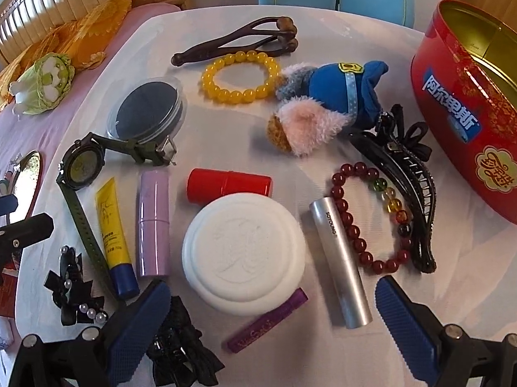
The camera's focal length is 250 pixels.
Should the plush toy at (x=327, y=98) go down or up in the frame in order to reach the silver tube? Down.
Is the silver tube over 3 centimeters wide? No.
